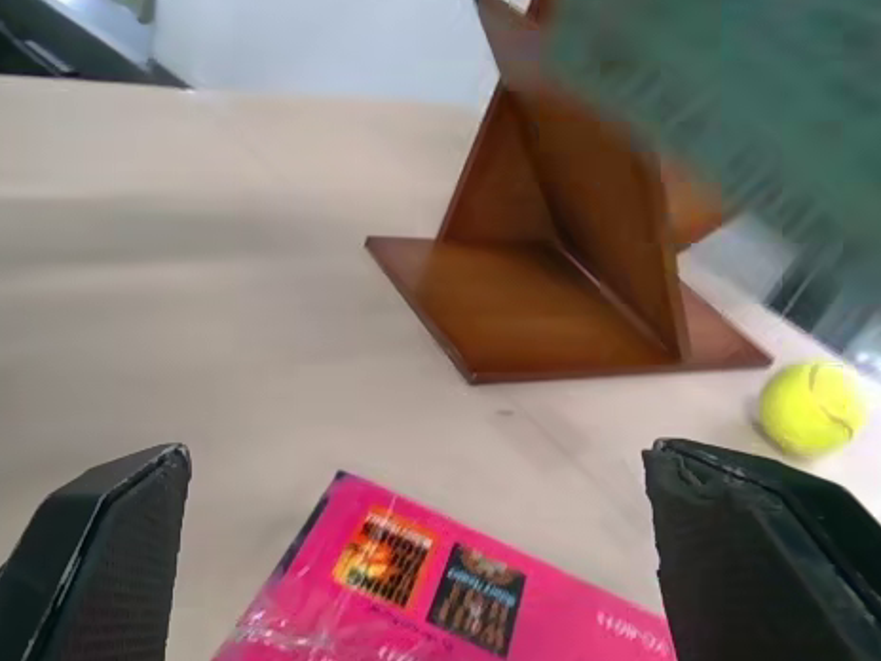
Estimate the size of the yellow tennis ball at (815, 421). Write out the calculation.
Real size: about 5.7 cm
Edges: (792, 366), (829, 453)
Size in the image = sqrt((829 - 792)^2 + (453 - 366)^2) = 95 px
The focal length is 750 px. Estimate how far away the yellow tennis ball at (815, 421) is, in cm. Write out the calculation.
Distance = focal length * real size / size in the image = 750 * 5.7 / 95 = 45.0 cm
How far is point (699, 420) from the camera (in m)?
0.47
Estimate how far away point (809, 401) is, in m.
0.44
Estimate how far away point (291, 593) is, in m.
0.24
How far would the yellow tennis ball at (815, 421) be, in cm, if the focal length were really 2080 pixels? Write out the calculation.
Distance = focal length * real size / size in the image = 2080 * 5.7 / 95 = 124.8 cm
